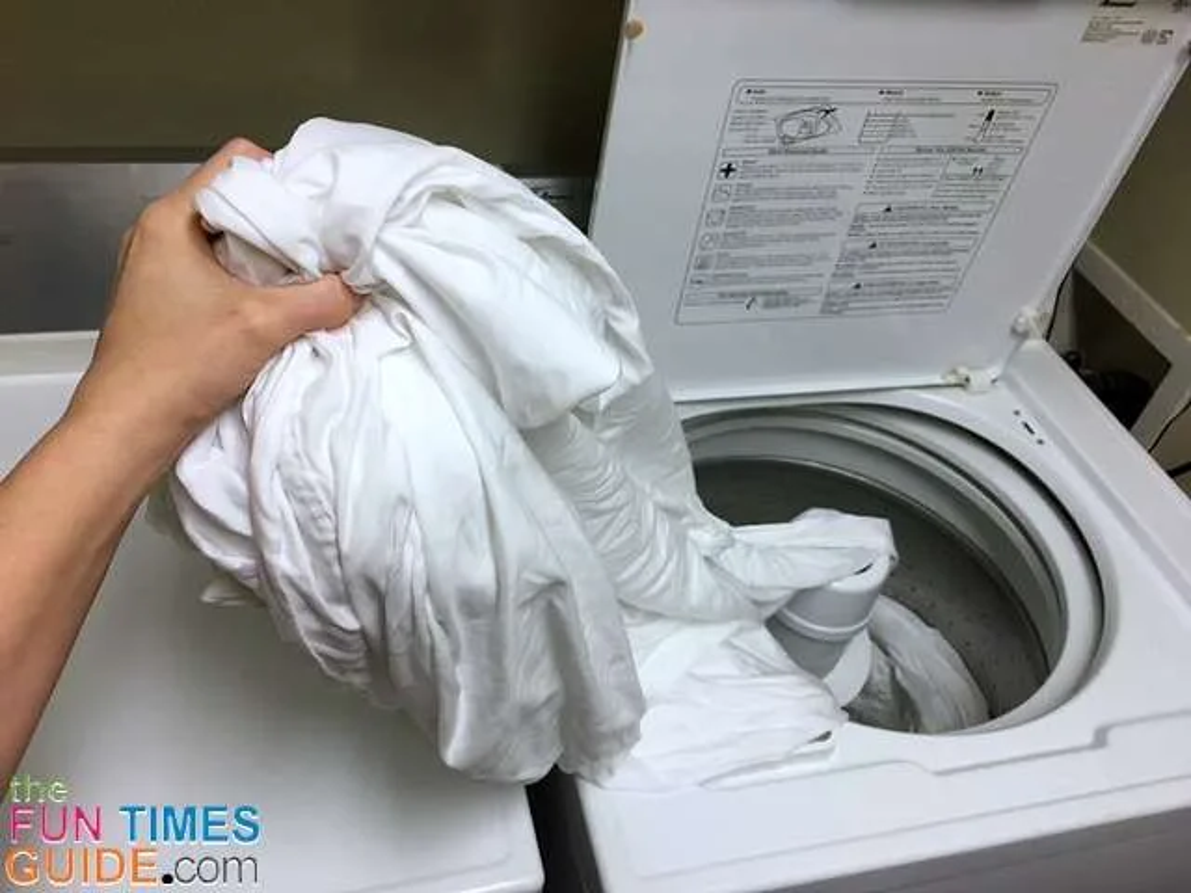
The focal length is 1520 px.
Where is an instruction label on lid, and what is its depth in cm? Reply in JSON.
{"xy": [853, 196], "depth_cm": 144.0}
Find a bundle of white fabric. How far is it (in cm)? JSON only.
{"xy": [494, 482], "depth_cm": 98.1}
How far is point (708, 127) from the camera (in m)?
1.322
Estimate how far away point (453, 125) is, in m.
1.513
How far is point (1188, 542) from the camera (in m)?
1.538
